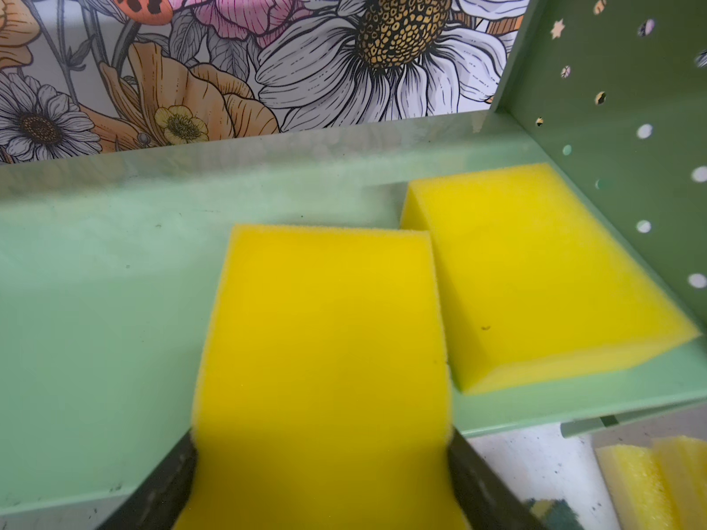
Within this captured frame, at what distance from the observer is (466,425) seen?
0.118 meters

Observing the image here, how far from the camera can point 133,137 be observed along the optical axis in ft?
1.178

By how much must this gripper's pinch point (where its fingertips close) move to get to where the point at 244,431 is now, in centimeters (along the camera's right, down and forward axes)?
(-1.7, -0.8, -2.0)

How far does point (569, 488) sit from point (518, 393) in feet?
0.502

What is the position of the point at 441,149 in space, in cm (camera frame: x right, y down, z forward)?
(5.9, -7.4, 20.9)

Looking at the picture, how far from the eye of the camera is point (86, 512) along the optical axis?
187 mm

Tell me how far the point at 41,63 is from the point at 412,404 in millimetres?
466

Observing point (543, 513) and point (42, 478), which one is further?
point (543, 513)

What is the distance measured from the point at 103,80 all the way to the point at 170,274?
0.319 metres

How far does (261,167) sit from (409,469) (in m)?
0.175

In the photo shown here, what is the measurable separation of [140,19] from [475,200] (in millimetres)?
362

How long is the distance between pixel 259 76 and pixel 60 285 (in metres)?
0.299

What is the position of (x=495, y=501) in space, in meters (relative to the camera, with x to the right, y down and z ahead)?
(0.028, 0.044, 0.064)

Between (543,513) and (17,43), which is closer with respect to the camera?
(543,513)

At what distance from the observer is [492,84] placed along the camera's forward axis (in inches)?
16.19

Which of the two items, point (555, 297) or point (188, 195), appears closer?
point (555, 297)

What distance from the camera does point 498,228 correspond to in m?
0.130

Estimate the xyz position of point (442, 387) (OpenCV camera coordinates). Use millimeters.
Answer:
(23, 31, 84)

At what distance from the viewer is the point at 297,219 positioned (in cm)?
16.8

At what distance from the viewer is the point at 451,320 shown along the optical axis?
0.385 feet

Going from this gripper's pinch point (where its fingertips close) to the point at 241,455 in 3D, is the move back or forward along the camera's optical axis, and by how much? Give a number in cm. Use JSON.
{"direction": "back", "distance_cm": 2.2}

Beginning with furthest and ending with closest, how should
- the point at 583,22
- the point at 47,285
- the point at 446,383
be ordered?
the point at 583,22, the point at 47,285, the point at 446,383

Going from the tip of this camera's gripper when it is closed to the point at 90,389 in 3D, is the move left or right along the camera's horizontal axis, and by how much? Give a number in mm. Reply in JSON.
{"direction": "left", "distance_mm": 98}

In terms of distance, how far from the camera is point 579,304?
11.3cm

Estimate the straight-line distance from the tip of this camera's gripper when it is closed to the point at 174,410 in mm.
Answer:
62

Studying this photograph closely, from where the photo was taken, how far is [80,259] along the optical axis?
5.76 inches

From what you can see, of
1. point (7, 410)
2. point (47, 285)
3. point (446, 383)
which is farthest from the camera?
point (47, 285)
